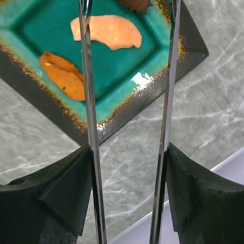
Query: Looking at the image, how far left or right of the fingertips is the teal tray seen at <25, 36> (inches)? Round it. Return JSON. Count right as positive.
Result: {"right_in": -5}
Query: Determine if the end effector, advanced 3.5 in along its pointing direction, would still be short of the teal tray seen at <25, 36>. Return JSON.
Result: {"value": true}
